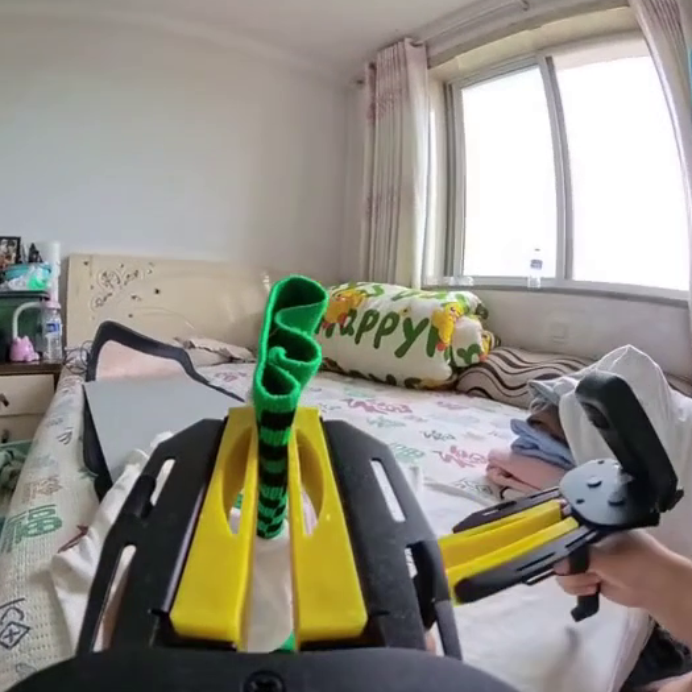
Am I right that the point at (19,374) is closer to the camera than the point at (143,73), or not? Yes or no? yes
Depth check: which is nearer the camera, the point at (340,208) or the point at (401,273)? the point at (401,273)
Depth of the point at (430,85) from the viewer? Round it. about 2.4 m
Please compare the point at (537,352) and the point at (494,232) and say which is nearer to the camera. the point at (537,352)
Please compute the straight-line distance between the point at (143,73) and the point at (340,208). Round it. about 1.9 m
